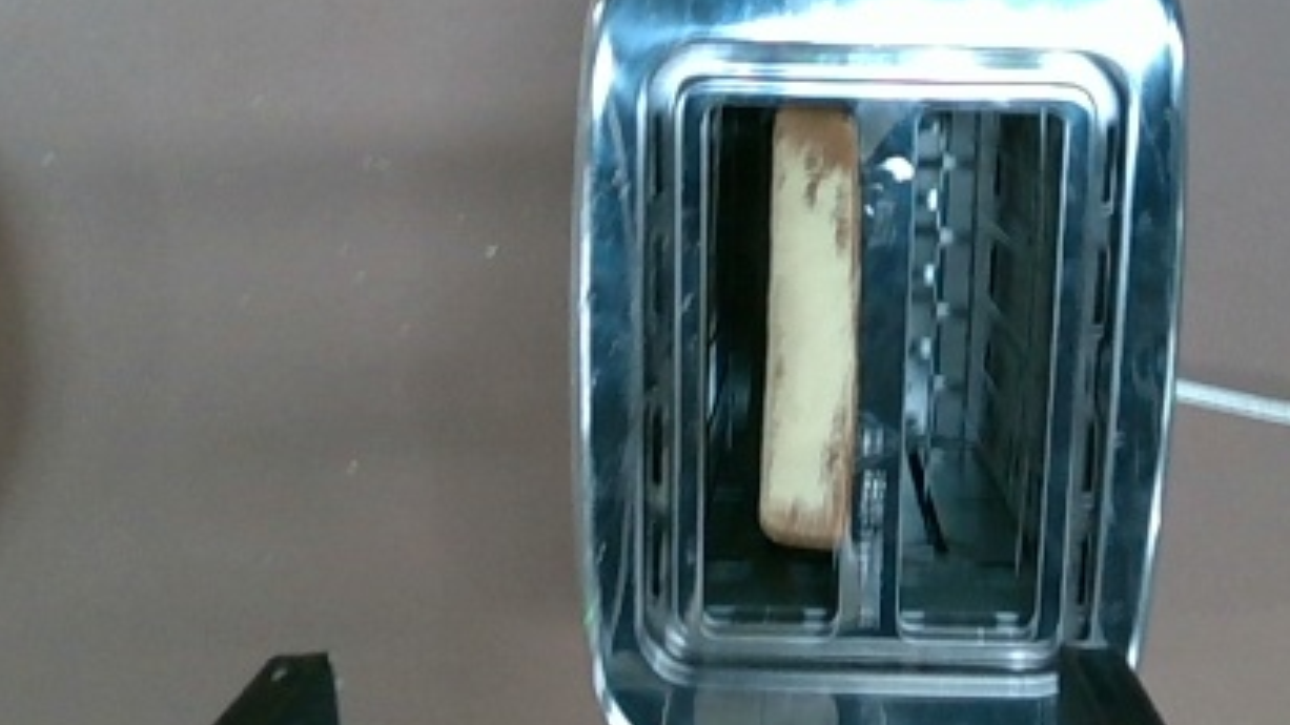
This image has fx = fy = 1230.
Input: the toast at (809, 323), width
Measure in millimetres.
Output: 22 mm
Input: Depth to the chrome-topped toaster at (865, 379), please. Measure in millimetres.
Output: 314 mm
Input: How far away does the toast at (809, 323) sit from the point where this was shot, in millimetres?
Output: 304 mm
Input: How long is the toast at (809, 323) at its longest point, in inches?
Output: 4.4 in
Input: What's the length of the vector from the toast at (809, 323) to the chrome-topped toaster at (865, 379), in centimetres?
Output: 2.4 cm
